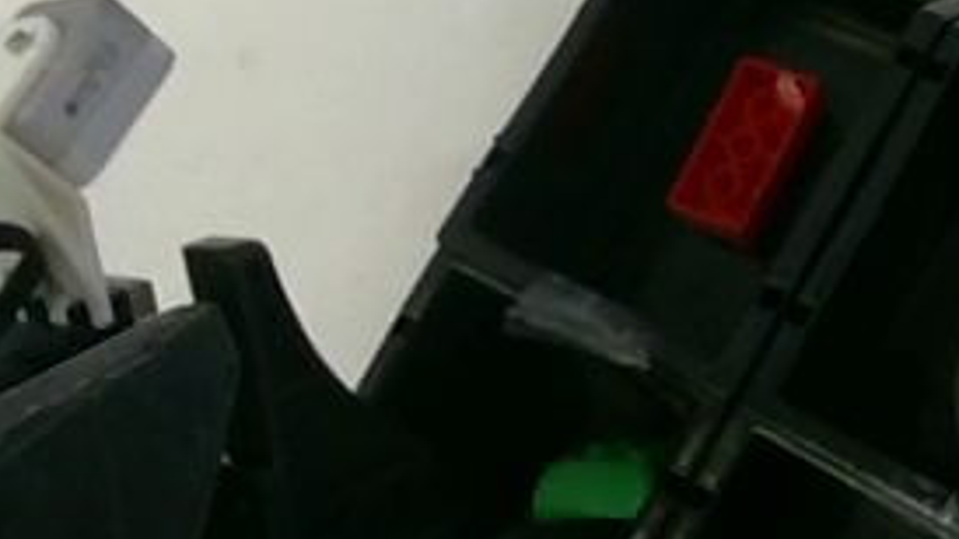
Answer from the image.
1. Does the red lego near (x=743, y=145) span more than 8.7 cm in width? Return JSON.
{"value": false}
2. Along the camera's axes, how far is it from the green lego near (x=596, y=484) to the red lego near (x=743, y=145) in each of left/right, up/down and forward/back? In cm, please. A rough figure will do. Count right and down and forward as positive. Return JSON.
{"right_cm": 5, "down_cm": -12, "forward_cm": 4}
